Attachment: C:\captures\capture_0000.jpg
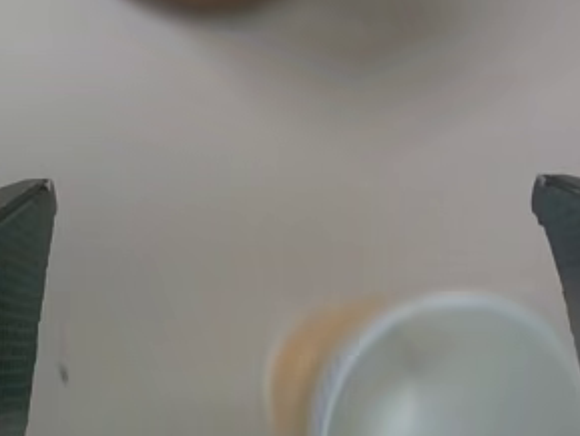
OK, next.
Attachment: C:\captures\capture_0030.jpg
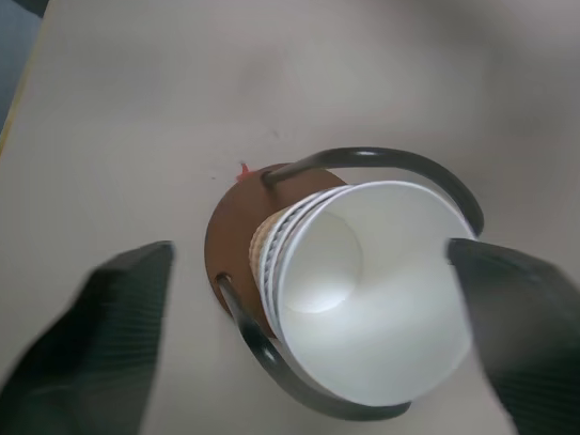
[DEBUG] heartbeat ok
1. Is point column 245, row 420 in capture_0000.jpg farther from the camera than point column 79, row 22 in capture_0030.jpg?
Yes
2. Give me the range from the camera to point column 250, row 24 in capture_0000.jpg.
28 centimeters
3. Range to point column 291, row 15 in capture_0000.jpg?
28 centimeters
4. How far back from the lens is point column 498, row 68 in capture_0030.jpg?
30 centimeters
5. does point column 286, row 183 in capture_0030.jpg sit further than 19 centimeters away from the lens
Yes
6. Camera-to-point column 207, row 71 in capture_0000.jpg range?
27 centimeters
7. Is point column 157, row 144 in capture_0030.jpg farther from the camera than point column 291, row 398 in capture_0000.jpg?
No
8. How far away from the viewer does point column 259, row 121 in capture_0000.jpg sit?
28 centimeters
